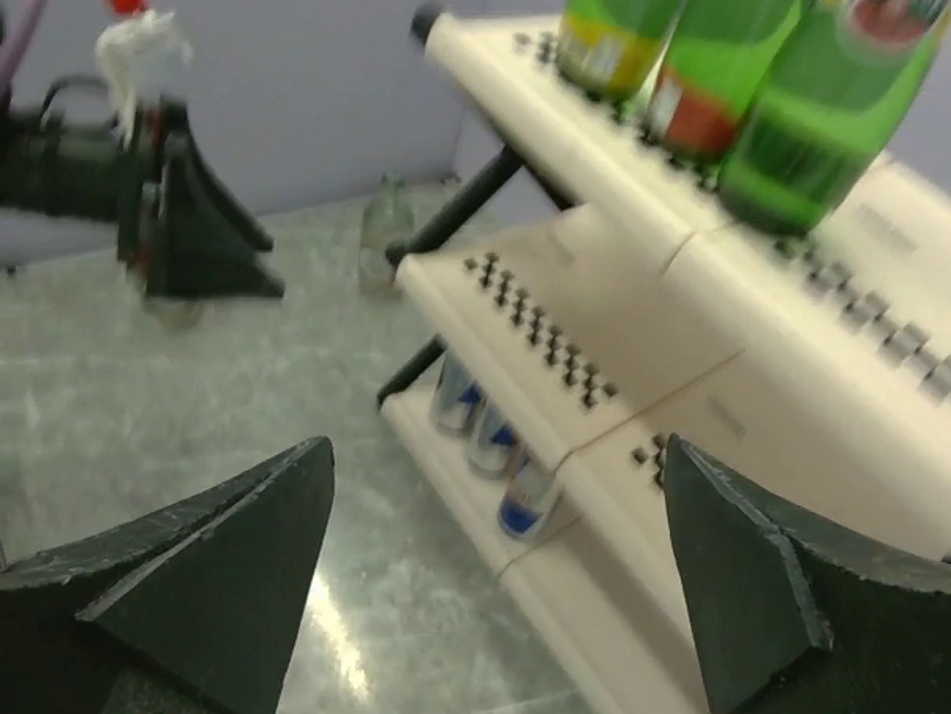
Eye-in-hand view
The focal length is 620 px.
how far the green bottle at pixel <724, 43> from gripper fingers
Measure in centimetres. Leave out the unit.
Answer:
27.8
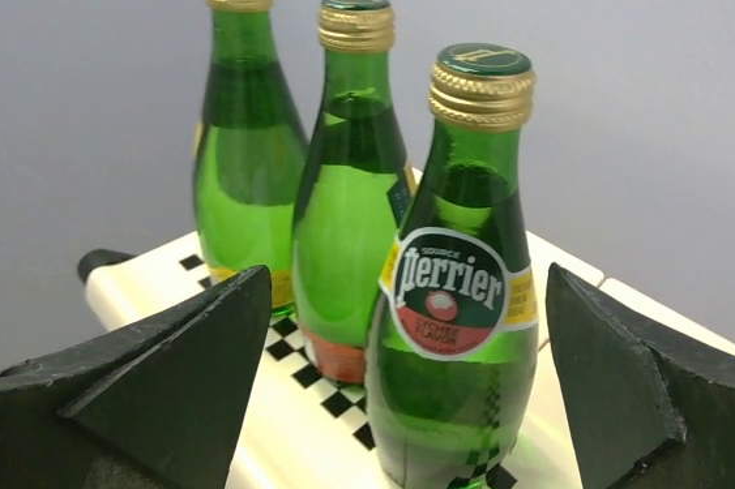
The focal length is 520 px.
how far the green bottle at pixel <250, 151> from gripper fingers
Measure in centimetres. Leave out the unit.
Answer:
13.8
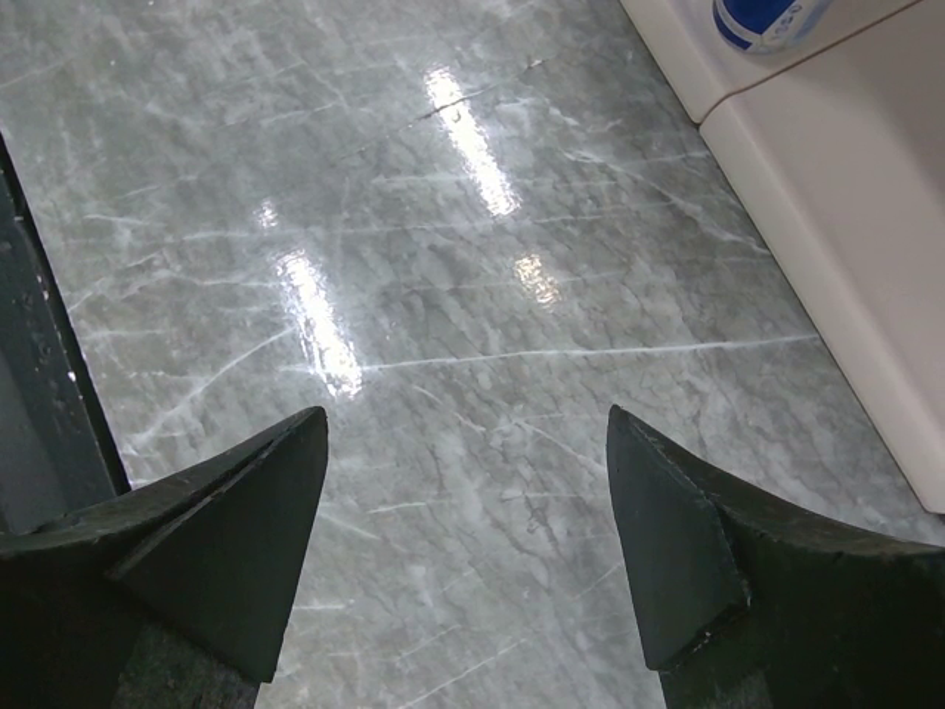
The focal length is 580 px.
how far the bottle at pixel <756, 25> from gripper fingers
Measure in centimetres. Leave out the unit.
Answer:
25.5
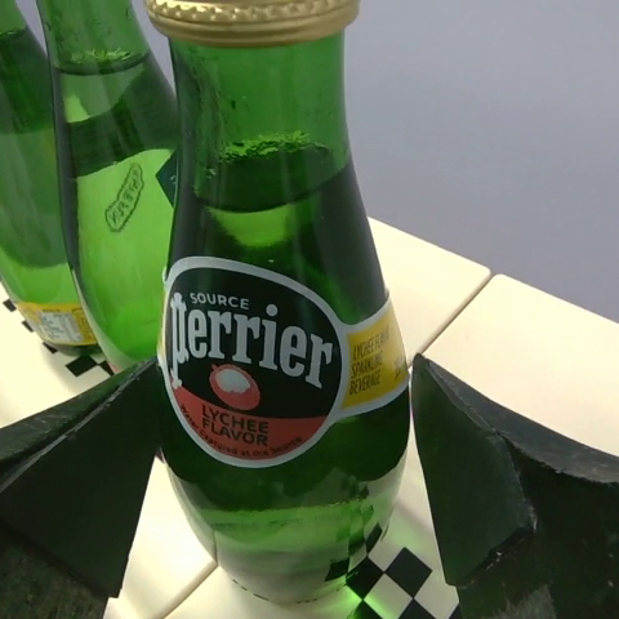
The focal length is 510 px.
how far the green bottle at pixel <115, 103> from gripper fingers
Measure in centimetres. Leave out the unit.
Answer:
9.3
